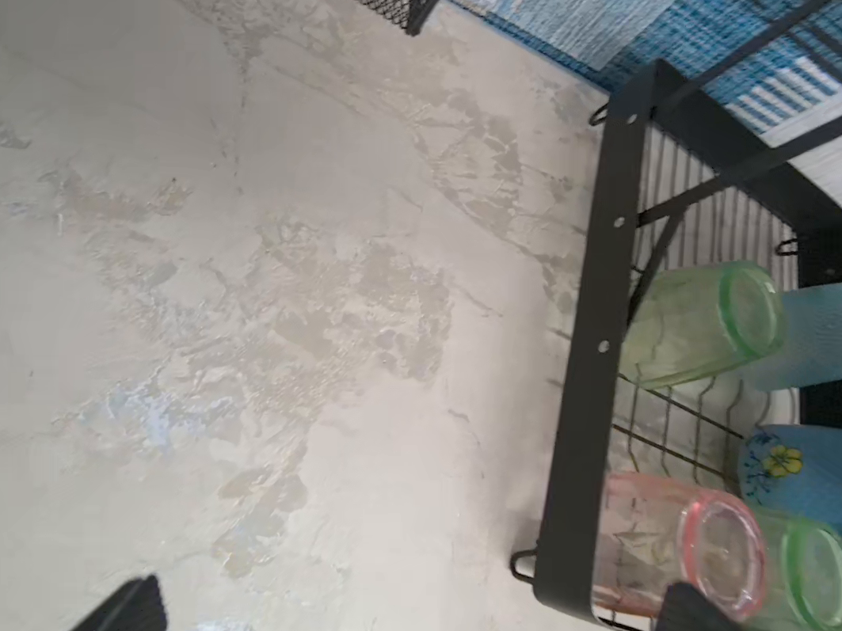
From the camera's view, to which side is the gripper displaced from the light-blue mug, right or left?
left
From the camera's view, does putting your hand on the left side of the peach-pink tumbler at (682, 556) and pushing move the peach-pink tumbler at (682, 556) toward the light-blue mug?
yes
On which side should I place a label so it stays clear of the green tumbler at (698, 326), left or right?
left
